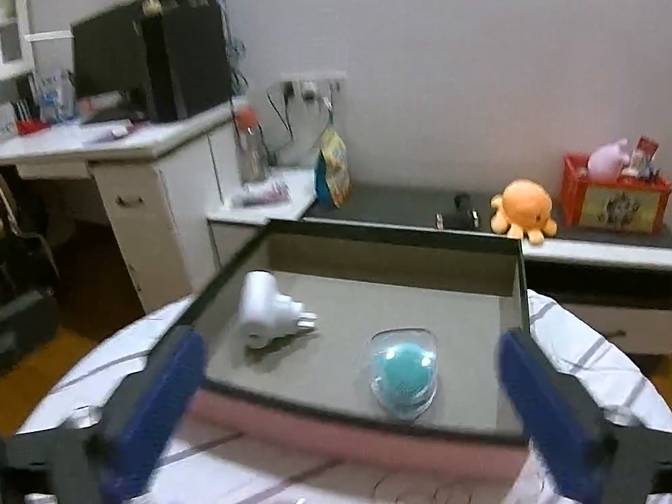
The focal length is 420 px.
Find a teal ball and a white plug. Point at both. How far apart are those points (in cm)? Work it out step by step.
Teal ball: at (402, 367), depth ≈ 29.0 cm
White plug: at (266, 310), depth ≈ 34.5 cm
Offset in the image plane ≈ 11.4 cm
Depth offset = 34.5 − 29.0 = 5.5 cm
Total distance = √(offset in the image plane² + depth offset²) = √(11.4² + 5.5²) = 12.7 cm
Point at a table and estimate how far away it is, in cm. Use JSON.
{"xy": [593, 354], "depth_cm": 31.3}
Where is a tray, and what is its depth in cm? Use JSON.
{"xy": [357, 428], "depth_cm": 23.0}
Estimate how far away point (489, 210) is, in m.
1.209
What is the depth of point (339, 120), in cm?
140.3
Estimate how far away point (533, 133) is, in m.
1.219
